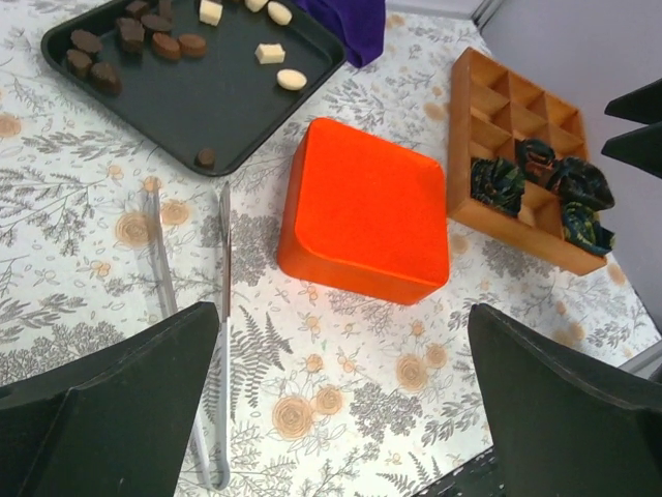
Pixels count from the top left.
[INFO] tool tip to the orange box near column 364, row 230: 333 mm
